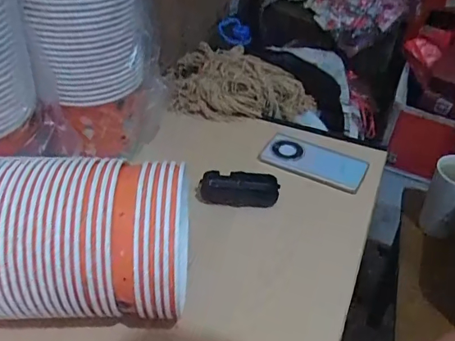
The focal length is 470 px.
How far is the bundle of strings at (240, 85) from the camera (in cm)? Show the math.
Edges: (164, 81), (314, 99)
True size ~ 29.0 cm
Apparent size = sqrt((314 - 164)**2 + (99 - 81)**2) = 151 px
Depth = focal length * true size / apparent size = 470 * 29.0 / 151 = 90.3 cm
